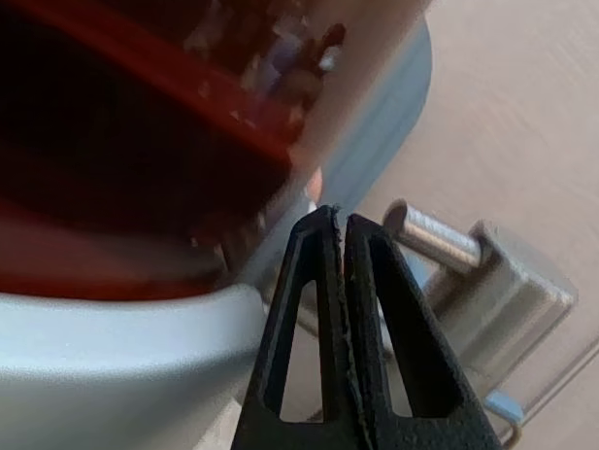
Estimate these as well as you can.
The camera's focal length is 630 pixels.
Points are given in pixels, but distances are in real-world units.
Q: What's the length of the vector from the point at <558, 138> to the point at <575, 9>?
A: approx. 16.0 centimetres
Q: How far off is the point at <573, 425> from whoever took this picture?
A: approx. 95.4 centimetres
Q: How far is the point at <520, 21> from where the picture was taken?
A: approx. 82.7 centimetres
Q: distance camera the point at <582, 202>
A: approx. 87.0 centimetres
